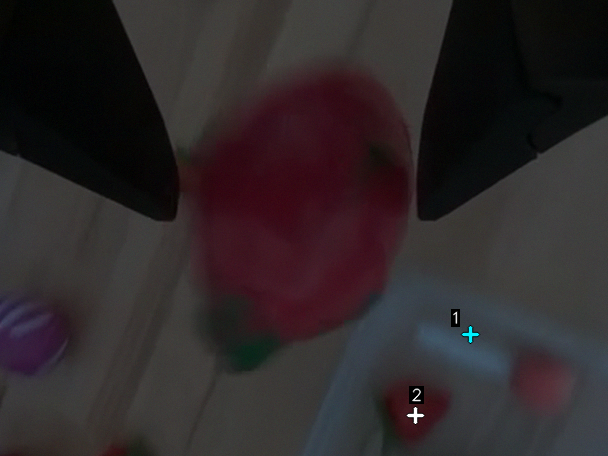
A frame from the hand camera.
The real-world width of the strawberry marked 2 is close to 0.036 metres.
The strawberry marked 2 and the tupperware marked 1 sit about 0.054 metres from each other.
